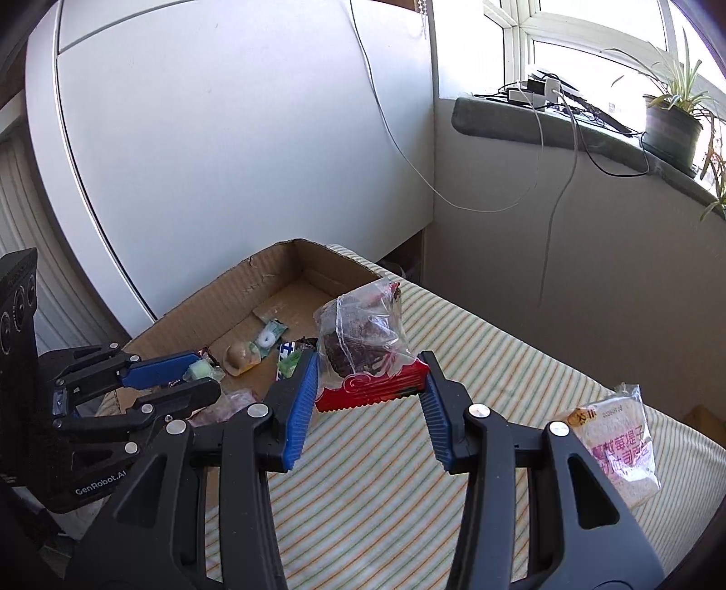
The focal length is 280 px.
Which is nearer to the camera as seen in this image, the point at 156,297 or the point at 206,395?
the point at 206,395

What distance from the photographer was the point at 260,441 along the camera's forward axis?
0.067m

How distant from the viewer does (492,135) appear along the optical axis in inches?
17.69

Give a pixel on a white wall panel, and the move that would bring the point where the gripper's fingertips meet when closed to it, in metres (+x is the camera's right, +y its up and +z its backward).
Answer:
(226,136), offset (-0.161, 0.211, -0.134)

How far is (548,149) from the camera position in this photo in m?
0.382

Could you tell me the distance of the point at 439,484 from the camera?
16.5 cm

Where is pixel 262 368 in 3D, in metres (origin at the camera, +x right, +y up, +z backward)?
(-0.100, -0.080, -0.254)

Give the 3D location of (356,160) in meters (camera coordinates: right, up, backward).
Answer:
(-0.012, 0.209, -0.430)

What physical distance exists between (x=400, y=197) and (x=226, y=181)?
0.363 meters

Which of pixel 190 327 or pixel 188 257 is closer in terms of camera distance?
pixel 190 327

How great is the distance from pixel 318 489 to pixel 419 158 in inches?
23.13

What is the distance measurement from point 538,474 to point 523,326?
2.165 ft

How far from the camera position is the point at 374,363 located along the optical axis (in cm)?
11.1

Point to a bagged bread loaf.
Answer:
[617,445]

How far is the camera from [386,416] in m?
0.214

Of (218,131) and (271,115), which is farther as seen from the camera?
(271,115)

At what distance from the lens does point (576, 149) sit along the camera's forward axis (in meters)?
0.337

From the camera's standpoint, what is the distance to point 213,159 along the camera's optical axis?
0.871ft

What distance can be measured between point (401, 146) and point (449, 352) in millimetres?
408

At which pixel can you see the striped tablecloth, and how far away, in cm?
[408, 490], 16.5 cm
